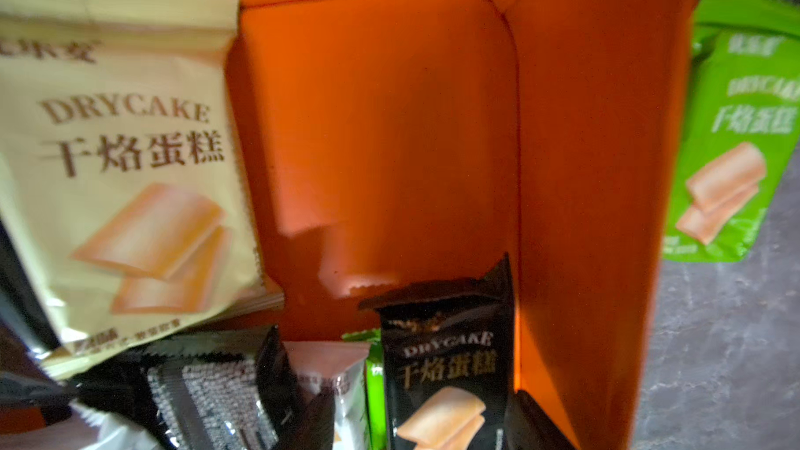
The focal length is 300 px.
sideways offset the black cookie packet at column 444, row 373 vs gripper
0.8 centimetres right
In this image, how far are the gripper's fingertips from the cream packet at column 124, row 166?
9.9 centimetres
Give the depth of the black cookie packet at column 444, row 373 relative to the camera.
9.4 centimetres
